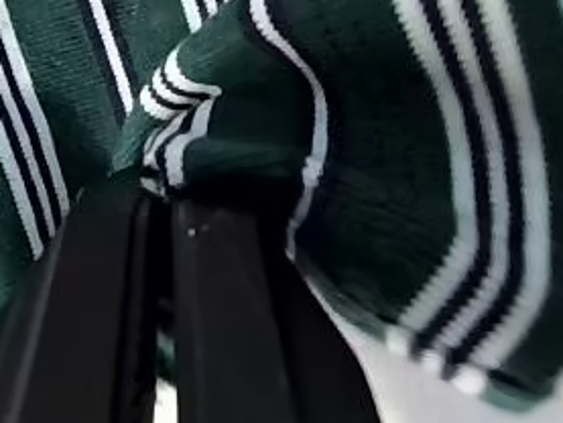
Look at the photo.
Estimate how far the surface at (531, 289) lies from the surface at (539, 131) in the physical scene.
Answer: 1.9 centimeters.
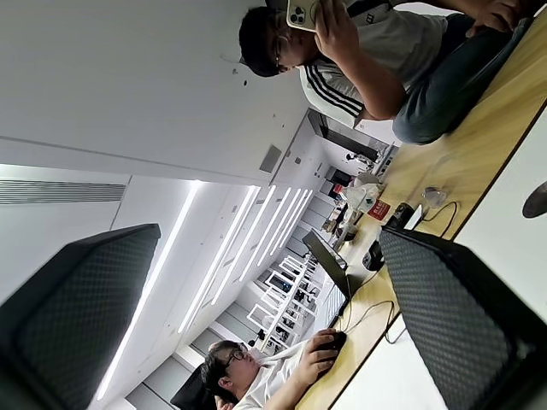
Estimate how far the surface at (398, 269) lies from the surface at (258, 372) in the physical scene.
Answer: 119.4 centimeters.
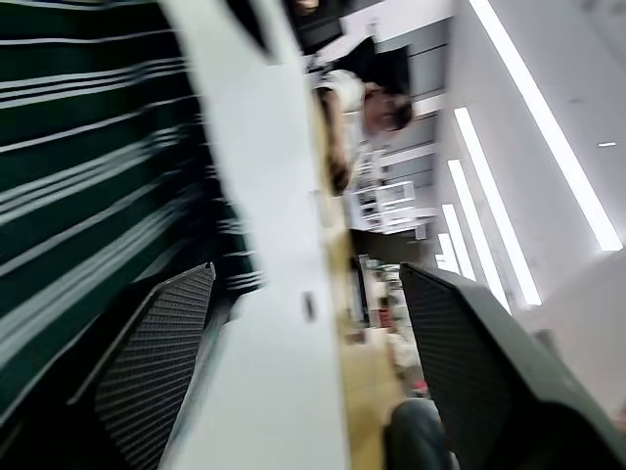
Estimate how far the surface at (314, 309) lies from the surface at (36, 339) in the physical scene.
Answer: 35.7 centimeters.
